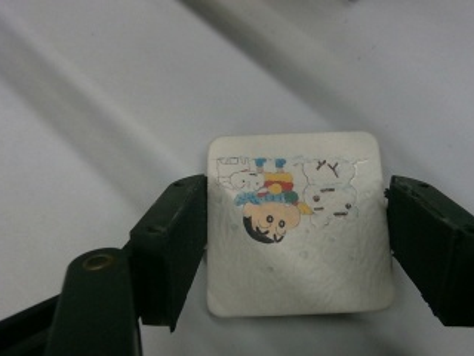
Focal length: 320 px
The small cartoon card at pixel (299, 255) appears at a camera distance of 8.7 centimetres.
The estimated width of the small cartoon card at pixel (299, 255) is 5.0 centimetres.
